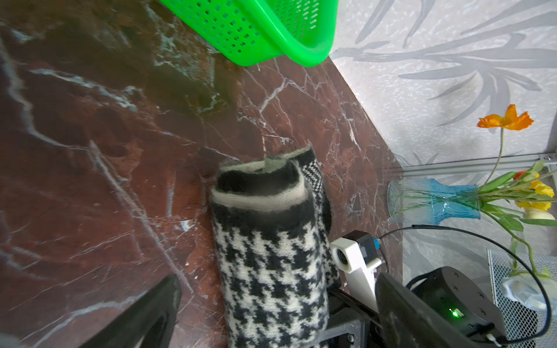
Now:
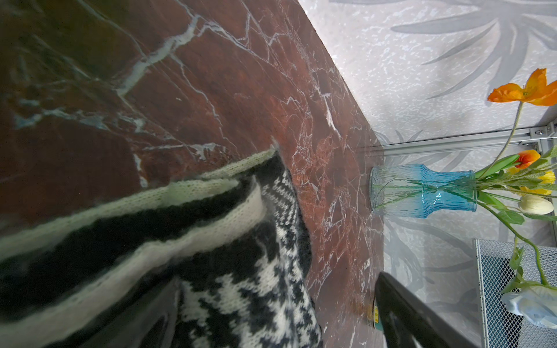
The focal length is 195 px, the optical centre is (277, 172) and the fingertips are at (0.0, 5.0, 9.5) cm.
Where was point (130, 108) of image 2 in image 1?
[262, 118]
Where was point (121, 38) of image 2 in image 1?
[261, 89]
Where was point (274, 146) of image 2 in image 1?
[309, 145]
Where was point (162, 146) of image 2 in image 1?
[271, 135]
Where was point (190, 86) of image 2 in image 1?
[281, 110]
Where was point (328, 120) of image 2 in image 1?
[351, 136]
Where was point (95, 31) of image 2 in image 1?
[255, 87]
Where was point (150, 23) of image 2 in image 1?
[269, 82]
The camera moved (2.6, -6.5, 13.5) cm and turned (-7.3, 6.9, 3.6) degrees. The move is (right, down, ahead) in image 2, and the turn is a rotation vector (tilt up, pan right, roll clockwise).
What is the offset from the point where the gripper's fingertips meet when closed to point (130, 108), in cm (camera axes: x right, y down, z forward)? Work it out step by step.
Match in image 1: (262, 118)
Lens distortion: small
Without the rotation = (262, 118) rotated by (7.3, -6.9, -3.6) degrees = (232, 91)
Parallax in x = 232 - 130 = 102 px
Pixels from centre = 232 - 277 = -45 px
Depth = (focal length × move right - pixels from centre × move ahead) / parallax = (195 × 2.6 - (-45) × 13.5) / 102 = (507 - (-607.5)) / 102 = 1114.5 / 102 = 10.9 cm
Right of the camera ≈ -8.2 cm
Down from the camera ≈ -3.4 cm
Offset = (right, down, depth) - fingertips = (-8.2, -3.4, 10.9) - (0.0, 5.0, 9.5) = (-8.2, -8.4, 1.4) cm
Between the fingers? no
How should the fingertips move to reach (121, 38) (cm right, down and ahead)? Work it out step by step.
Match in image 1: (261, 89)
Lens distortion: small
Without the rotation = (261, 89) rotated by (7.3, -6.9, -3.6) degrees = (229, 58)
Parallax in x = 229 - 121 = 108 px
Pixels from centre = 229 - 277 = -48 px
Depth = (focal length × move right - pixels from centre × move ahead) / parallax = (195 × 2.6 - (-48) × 13.5) / 108 = (507 - (-648)) / 108 = 1155 / 108 = 10.7 cm
Right of the camera ≈ -8.6 cm
Down from the camera ≈ -6.9 cm
Offset = (right, down, depth) - fingertips = (-8.6, -6.9, 10.7) - (0.0, 5.0, 9.5) = (-8.6, -11.9, 1.2) cm
Between the fingers? no
